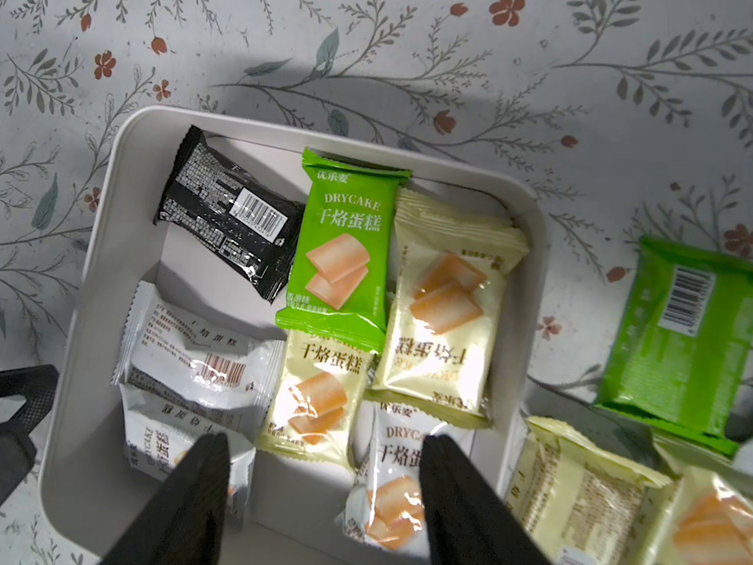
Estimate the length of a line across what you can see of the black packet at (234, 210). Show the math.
Real span ≈ 4.1 cm
Endpoints: (207, 249), (255, 183)
Span in the image = sqrt((255 - 207)^2 + (249 - 183)^2) = 82 px
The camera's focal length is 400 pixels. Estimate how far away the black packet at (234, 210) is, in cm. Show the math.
Distance = focal length * real span / span in the image = 400 * 4.1 / 82 = 20.0 cm
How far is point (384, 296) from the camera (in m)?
0.183
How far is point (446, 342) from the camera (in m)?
0.167
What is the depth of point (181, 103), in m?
0.242
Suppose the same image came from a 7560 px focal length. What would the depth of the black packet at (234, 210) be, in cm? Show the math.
Distance = focal length * real span / span in the image = 7560 * 4.1 / 82 = 378.0 cm
